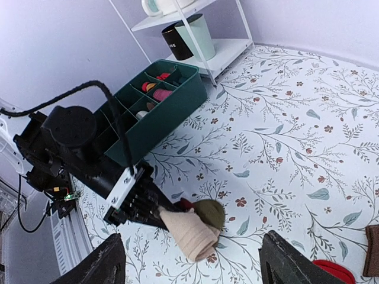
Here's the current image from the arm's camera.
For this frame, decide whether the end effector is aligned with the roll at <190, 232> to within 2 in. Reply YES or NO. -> NO
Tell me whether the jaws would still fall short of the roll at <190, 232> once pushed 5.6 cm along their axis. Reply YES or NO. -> YES
